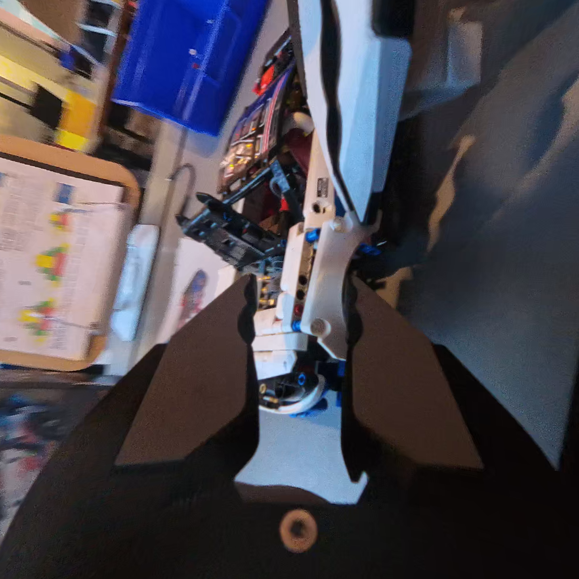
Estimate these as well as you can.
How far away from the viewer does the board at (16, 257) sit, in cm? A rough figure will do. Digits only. 51
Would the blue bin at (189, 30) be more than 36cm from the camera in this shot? yes
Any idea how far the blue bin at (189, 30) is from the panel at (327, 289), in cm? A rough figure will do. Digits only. 70
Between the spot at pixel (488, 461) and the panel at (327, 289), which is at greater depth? panel at (327, 289)
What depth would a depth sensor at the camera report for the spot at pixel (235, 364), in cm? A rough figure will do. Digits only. 9
